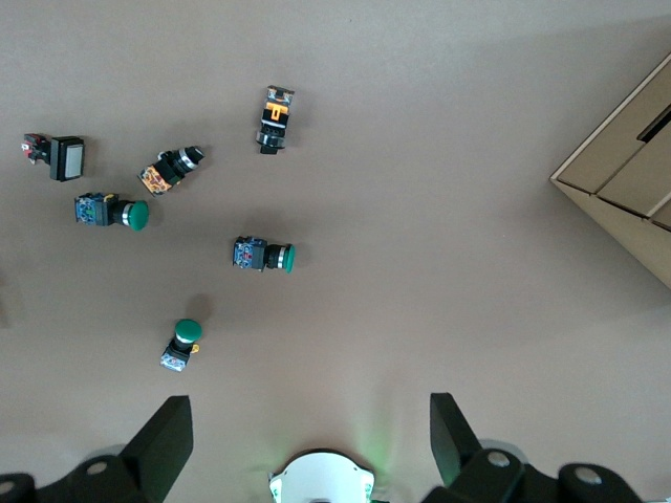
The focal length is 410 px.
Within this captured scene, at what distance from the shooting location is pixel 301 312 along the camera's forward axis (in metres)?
0.600

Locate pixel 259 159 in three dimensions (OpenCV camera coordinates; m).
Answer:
(-0.099, -0.117, 0.509)

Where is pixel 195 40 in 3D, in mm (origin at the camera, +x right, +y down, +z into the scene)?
(-161, -240, 454)

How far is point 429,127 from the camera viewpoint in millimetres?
499

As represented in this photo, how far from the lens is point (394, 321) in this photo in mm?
611

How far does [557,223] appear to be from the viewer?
55.5 centimetres

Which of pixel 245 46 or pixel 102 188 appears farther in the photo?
pixel 102 188

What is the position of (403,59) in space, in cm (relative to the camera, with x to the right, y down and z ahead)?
(7.5, -22.5, 46.8)

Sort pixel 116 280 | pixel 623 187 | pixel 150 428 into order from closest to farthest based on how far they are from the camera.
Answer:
pixel 150 428 < pixel 623 187 < pixel 116 280

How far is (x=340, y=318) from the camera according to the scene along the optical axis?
60.6 cm

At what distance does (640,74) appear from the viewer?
0.481 m

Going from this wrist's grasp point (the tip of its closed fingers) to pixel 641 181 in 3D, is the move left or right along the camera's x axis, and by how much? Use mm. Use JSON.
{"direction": "right", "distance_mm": 312}

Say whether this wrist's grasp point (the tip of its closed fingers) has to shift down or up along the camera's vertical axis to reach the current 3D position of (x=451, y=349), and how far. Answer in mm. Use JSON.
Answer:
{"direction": "down", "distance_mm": 91}

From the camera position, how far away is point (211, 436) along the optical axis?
0.696 meters

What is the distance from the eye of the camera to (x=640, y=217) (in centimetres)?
37.6

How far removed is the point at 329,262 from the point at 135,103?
31.2 centimetres

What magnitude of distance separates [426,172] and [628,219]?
225mm

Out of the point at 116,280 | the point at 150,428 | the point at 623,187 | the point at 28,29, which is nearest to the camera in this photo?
the point at 150,428

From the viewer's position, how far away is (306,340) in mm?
620

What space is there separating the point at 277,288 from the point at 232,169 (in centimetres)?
17.9

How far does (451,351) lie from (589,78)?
0.415 meters

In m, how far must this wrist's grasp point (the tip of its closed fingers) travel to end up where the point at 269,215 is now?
0.398

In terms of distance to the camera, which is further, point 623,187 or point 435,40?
point 435,40

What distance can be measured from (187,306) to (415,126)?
40.4 centimetres

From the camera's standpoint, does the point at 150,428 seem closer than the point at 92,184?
Yes

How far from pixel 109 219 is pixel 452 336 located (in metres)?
0.509

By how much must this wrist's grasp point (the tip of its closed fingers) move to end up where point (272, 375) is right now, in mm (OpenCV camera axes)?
(-94, 135, 482)
